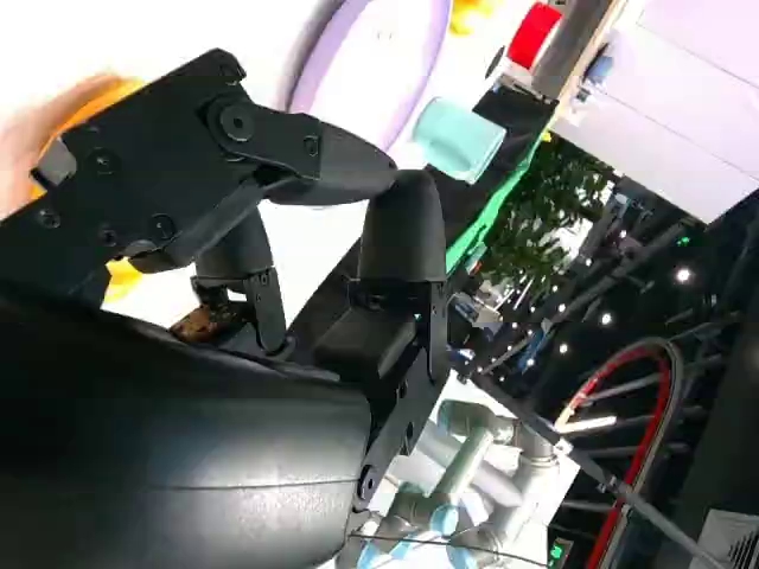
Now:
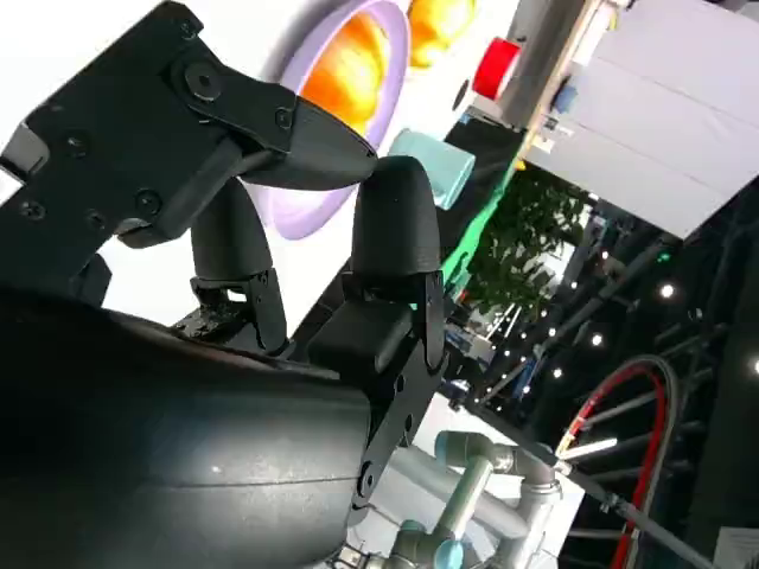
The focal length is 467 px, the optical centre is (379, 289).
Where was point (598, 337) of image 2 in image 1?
[608, 316]
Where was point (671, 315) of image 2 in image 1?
[685, 300]
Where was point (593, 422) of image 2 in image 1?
[594, 399]
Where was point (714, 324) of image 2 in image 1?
[728, 311]
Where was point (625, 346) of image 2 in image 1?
[634, 327]
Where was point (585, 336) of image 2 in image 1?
[595, 313]
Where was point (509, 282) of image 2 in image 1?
[523, 256]
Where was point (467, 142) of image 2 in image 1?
[496, 113]
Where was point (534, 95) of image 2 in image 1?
[568, 64]
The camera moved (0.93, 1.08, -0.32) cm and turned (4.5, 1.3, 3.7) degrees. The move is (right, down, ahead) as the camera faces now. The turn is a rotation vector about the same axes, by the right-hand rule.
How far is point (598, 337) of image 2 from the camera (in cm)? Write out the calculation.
Same point in image 1: (608, 316)
Lens distortion: small
Without the rotation = (608, 316) rotated by (-4.5, -1.3, -3.7) degrees = (599, 338)
Parallax in x = 599 - 598 = 1 px, too small to triangulate
Depth by eye: about 491.7 cm
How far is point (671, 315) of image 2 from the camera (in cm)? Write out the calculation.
Same point in image 1: (685, 300)
Lens distortion: small
Without the rotation = (685, 300) rotated by (-4.5, -1.3, -3.7) degrees = (672, 317)
Parallax in y = 317 - 315 = 2 px, too small to triangulate
Depth by eye: about 433.9 cm
